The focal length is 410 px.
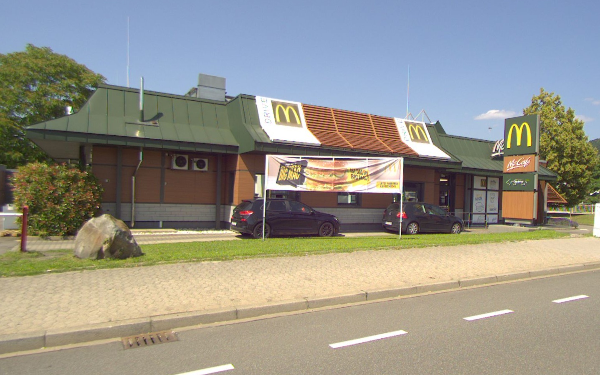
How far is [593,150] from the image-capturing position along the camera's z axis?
125 feet

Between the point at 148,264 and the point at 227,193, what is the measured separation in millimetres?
10288

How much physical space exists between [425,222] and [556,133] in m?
28.0

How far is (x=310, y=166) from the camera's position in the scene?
1224 cm

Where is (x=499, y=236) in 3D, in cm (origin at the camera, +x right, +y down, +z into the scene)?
(609, 143, 1204)

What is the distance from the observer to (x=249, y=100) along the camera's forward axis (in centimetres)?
1679

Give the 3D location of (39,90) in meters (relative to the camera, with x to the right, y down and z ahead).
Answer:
(-23.96, -8.55, 40.38)

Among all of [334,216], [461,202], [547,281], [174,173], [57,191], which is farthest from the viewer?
[461,202]

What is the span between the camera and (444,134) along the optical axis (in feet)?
79.3

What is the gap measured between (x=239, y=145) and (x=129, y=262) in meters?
9.11

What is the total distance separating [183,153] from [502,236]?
40.4 ft

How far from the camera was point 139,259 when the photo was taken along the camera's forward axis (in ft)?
25.2

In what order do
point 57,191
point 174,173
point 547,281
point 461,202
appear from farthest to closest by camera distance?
point 461,202, point 174,173, point 57,191, point 547,281

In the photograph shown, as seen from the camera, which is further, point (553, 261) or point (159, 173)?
point (159, 173)

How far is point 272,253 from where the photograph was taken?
28.3 ft

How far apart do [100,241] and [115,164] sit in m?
9.14

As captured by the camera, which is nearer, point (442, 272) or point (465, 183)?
point (442, 272)

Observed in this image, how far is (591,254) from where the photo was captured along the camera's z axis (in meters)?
9.65

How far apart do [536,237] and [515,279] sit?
5794mm

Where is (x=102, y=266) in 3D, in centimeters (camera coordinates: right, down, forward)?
(-327, 127, 712)

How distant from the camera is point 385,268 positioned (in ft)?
25.2

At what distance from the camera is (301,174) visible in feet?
40.3

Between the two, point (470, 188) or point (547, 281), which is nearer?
point (547, 281)
